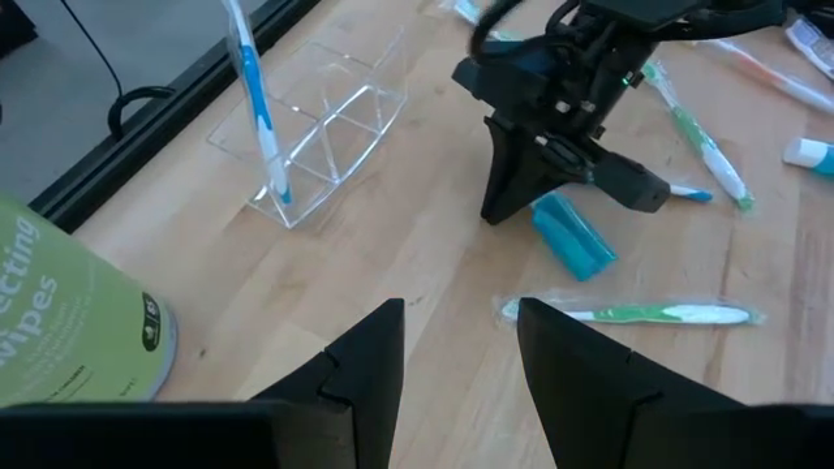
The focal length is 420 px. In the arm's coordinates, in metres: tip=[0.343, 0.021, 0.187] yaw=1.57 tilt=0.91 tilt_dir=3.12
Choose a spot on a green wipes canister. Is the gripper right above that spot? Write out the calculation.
Green wipes canister: pixel (87, 330)
Going straight down, the gripper lands at: (429, 426)
Gap right in the picture ≈ -0.183 m
Gap up in the picture ≈ 0.034 m
Picture right, in the arm's axes = (cos(yaw), sin(yaw)) = (cos(1.57), sin(1.57)) = (0.001, 1.000)
Picture up, in the arm's axes = (-sin(yaw), cos(yaw)) = (-1.000, 0.001)
Move = gap right × picture right + gap up × picture up = -0.183 × (0.001, 1.000) + 0.034 × (-1.000, 0.001) = (-0.034, -0.183) m
Goal = tip + move = (0.343, 0.021) + (-0.034, -0.183) = (0.309, -0.162) m
Length of the move = √((-0.034)² + (-0.183)²) = 0.186 m
Lined up (within 0.02 m)? 0.186 ≥ 0.02, so no
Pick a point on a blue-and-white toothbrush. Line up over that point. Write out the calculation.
Blue-and-white toothbrush: pixel (250, 69)
Going straight down, the gripper lands at: (429, 426)
Gap right in the picture ≈ -0.128 m
Gap up in the picture ≈ 0.217 m
Picture right, in the arm's axes = (cos(yaw), sin(yaw)) = (cos(1.57), sin(1.57)) = (0.001, 1.000)
Picture up, in the arm's axes = (-sin(yaw), cos(yaw)) = (-1.000, 0.001)
Move = gap right × picture right + gap up × picture up = -0.128 × (0.001, 1.000) + 0.217 × (-1.000, 0.001) = (-0.217, -0.128) m
Goal = tip + move = (0.343, 0.021) + (-0.217, -0.128) = (0.126, -0.107) m
Length of the move = √((-0.217)² + (-0.128)²) = 0.252 m
Already lined up (within 0.02 m)? 0.252 ≥ 0.02, so no
